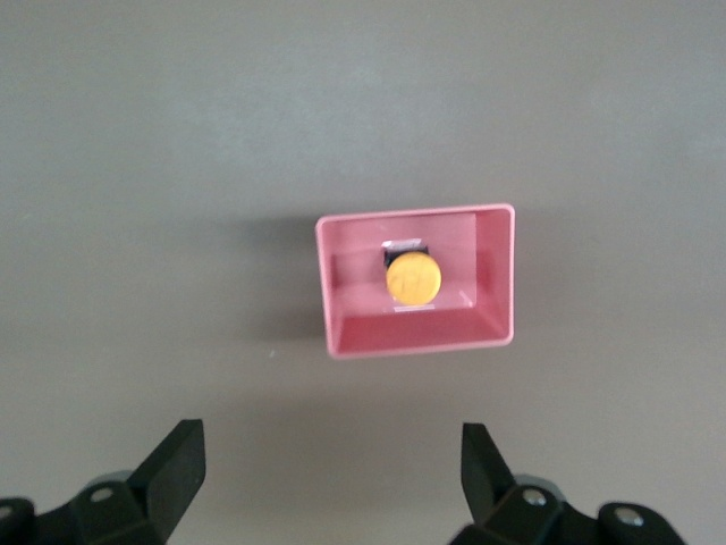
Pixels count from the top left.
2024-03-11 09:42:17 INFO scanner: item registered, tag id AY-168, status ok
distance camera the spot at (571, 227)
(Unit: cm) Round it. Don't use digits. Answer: Forty centimetres
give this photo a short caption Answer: pink bin between open gripper fingers
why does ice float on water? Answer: ice is less dense than liquid water because its molecules spread out into an open crystal structure when it freezes.
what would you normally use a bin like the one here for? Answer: it's normally used for holding or sorting small items.
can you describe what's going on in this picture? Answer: a pink rectangular bin sits on a plain grey surface, with a round yellow thing and a bit of something black inside it. two black gripper fingers reach in from the bottom corners. nothing is being held right now.
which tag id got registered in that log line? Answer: the registered tag id is AY-168.
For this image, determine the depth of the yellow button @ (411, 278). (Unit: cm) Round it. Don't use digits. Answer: Thirty-one centimetres
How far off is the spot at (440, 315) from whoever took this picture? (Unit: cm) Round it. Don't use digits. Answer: Forty centimetres
